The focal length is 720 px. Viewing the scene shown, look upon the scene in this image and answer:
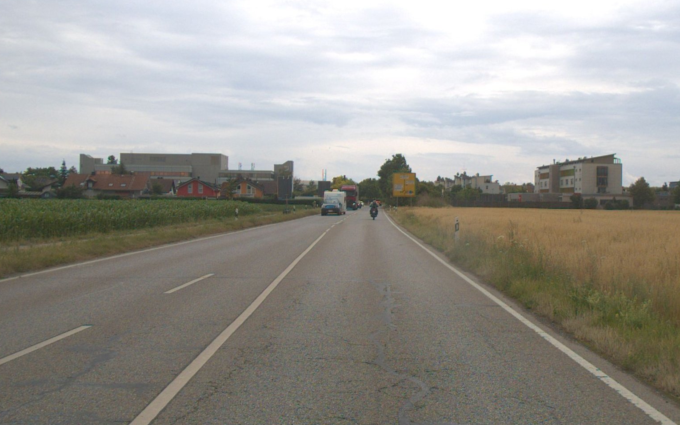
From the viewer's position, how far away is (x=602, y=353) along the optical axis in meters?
7.38

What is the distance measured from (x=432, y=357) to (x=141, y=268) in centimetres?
1066

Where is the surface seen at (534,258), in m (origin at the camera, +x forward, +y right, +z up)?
(13.43, 3.69, -0.83)

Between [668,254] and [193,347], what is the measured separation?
27.4 feet

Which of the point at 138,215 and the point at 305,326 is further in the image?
the point at 138,215

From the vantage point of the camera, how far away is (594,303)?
9540 millimetres

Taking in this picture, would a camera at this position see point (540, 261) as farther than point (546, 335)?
Yes

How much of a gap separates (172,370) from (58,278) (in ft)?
29.5

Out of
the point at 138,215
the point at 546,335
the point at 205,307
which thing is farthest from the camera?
the point at 138,215

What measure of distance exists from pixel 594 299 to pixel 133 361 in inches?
235

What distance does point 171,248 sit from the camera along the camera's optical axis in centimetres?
2364

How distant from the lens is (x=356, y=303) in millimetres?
10886

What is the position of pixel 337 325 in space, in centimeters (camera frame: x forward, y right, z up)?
(893, -3, -134)

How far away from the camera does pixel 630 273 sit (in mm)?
10774

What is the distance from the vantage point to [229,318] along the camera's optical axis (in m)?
9.35

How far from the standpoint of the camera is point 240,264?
1704 cm

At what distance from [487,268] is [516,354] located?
8607 mm

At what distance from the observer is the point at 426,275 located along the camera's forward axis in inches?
598

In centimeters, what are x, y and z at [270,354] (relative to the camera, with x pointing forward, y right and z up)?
(736, -70, -137)

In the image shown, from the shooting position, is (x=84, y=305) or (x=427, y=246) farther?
(x=427, y=246)

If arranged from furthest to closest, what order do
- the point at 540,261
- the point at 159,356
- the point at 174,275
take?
the point at 174,275, the point at 540,261, the point at 159,356

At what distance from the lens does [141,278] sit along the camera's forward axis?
46.7 ft

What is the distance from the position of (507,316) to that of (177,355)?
15.4ft
